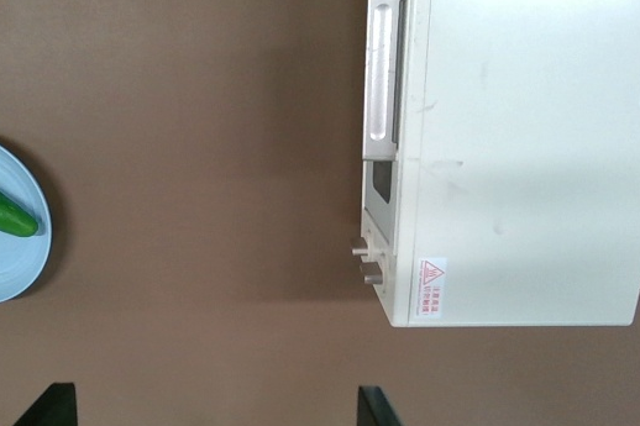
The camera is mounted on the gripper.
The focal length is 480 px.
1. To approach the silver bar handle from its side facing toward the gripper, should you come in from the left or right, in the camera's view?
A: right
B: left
B
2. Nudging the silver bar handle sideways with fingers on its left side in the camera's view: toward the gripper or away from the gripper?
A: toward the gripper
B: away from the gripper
B
